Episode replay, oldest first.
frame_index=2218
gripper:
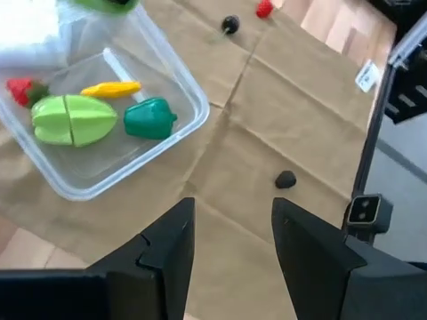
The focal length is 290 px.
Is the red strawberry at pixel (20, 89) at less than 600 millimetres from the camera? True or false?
True
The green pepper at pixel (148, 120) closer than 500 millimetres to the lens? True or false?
True
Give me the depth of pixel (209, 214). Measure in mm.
343 millimetres
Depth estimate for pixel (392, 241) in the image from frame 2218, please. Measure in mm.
1490 millimetres
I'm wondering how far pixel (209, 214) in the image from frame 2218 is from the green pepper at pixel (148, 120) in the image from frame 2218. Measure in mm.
129 millimetres
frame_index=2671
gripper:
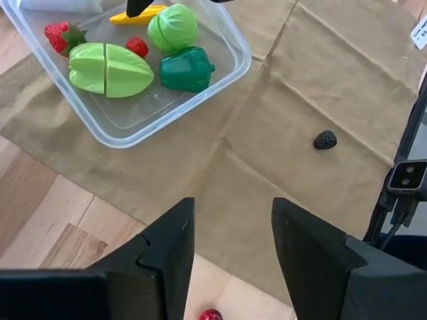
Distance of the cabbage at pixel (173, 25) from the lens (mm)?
288 millimetres
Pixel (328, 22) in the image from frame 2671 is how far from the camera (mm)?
400 millimetres
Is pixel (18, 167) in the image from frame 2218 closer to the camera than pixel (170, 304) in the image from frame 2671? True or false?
False
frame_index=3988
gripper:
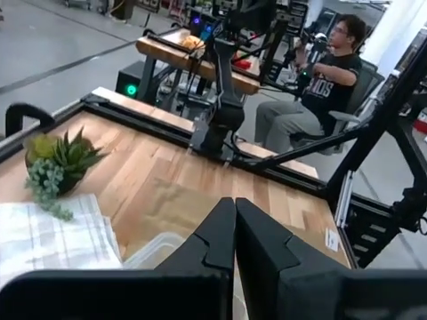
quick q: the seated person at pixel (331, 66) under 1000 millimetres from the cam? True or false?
False
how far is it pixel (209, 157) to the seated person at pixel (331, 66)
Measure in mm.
1660 millimetres
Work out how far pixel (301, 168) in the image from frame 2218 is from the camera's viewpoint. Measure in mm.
406 millimetres
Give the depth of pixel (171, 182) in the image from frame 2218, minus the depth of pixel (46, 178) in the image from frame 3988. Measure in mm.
-128 millimetres
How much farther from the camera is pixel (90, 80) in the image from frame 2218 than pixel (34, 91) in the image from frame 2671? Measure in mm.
49 millimetres
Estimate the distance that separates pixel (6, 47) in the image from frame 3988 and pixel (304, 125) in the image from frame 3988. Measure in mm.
3293 millimetres
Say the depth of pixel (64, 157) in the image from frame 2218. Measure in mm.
304 millimetres
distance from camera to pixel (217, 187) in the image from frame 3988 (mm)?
696 millimetres
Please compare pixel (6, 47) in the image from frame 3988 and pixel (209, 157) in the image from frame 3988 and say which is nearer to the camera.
Pixel (209, 157) in the image from frame 3988
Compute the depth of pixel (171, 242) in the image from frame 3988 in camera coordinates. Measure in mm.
426 millimetres
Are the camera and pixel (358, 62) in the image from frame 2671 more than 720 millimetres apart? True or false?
False
